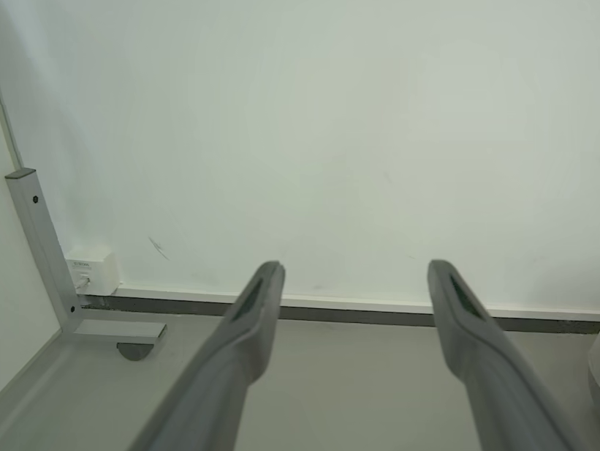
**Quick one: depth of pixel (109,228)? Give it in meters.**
0.791 m

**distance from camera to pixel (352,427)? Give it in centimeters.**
59.6 cm

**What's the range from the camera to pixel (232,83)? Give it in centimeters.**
64.6 cm

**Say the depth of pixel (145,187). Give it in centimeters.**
74.4 cm

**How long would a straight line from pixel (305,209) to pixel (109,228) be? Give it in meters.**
0.415 m

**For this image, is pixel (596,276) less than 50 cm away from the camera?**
No

